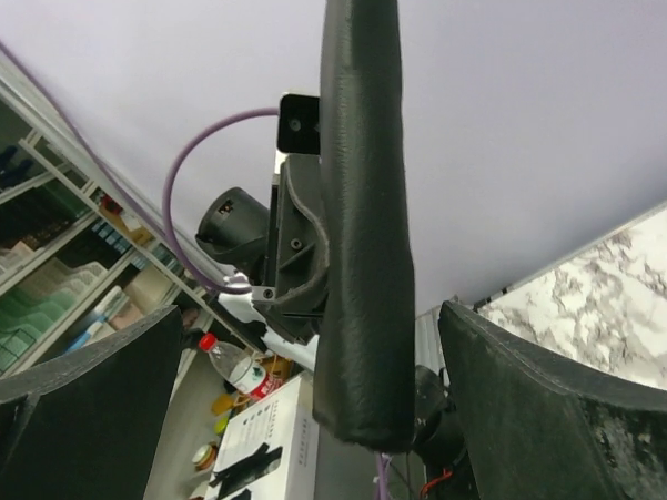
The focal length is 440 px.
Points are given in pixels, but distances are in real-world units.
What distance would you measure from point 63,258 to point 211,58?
1.94 metres

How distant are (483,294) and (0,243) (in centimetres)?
214.6

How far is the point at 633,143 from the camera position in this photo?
0.61 metres

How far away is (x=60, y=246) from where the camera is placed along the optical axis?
6.806 ft

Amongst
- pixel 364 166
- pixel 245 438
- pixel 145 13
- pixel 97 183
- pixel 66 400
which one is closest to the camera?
pixel 66 400

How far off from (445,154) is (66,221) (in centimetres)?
223.5

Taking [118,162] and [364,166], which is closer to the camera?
[364,166]

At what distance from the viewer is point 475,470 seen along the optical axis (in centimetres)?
11.0

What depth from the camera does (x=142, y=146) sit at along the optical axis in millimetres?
702

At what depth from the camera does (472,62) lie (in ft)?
1.92

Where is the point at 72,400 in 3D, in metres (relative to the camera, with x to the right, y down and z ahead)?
(-0.049, 0.028, 0.080)

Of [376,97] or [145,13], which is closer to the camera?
[376,97]

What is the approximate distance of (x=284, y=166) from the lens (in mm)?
276

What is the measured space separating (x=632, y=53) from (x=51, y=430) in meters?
0.71

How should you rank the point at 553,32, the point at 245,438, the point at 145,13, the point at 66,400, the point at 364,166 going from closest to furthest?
the point at 66,400
the point at 364,166
the point at 553,32
the point at 145,13
the point at 245,438

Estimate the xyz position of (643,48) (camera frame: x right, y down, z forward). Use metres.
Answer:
(0.392, -0.256, 0.553)

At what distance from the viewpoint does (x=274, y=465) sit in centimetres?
67.7

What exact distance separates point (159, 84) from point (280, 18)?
210mm

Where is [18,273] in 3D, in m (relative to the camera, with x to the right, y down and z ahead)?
(-1.370, 0.101, 1.855)

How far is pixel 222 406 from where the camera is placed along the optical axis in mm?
2276

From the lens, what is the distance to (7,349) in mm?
1702

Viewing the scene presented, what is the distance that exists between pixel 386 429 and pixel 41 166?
2.79 metres

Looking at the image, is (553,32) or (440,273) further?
(440,273)
